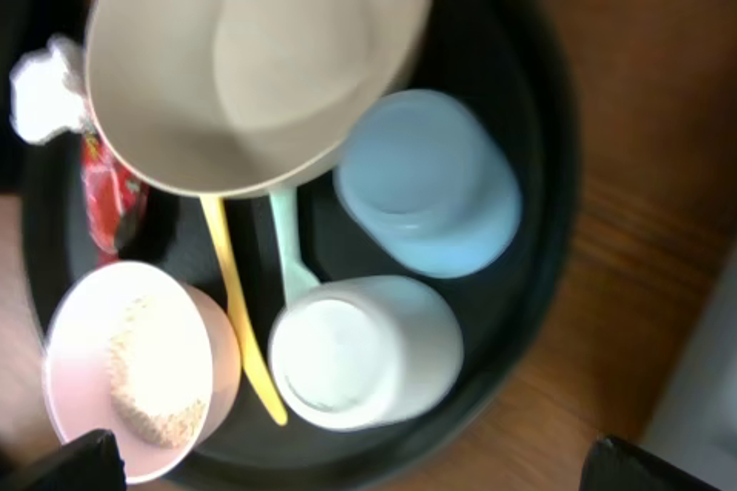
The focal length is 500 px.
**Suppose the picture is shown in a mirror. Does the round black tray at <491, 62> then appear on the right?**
No

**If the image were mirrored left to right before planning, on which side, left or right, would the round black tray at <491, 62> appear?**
Left

